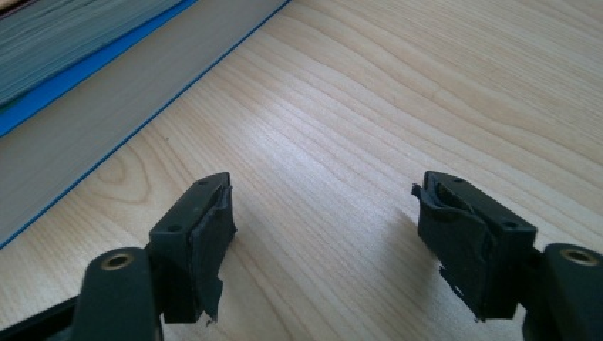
What's the distance from my viewpoint to the surface at (228, 291)?
96 millimetres

Please estimate how far the surface at (598, 185) lies from the surface at (228, 291).
140 millimetres

Measure the surface at (381, 198) to the surface at (66, 168), straight line.
114 millimetres

So how far away from us is the surface at (239, 246) in this picture?
104 millimetres

